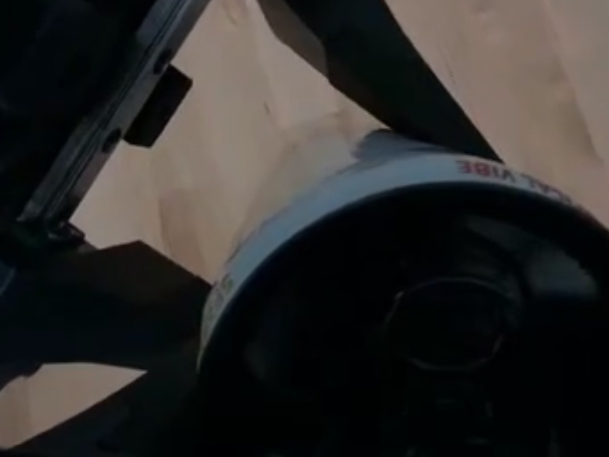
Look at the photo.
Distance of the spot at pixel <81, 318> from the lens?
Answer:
around 12.9 cm
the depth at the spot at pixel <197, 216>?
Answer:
around 39.7 cm
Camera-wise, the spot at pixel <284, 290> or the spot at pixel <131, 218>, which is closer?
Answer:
the spot at pixel <284, 290>
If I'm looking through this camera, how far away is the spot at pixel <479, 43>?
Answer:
around 38.5 cm
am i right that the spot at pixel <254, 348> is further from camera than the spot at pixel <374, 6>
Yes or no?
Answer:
no
